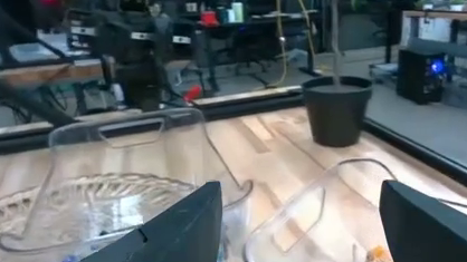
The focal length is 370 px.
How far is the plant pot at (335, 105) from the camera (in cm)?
59.7
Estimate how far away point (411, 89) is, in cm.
360.6
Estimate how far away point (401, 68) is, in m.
3.687
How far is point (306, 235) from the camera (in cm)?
39.6
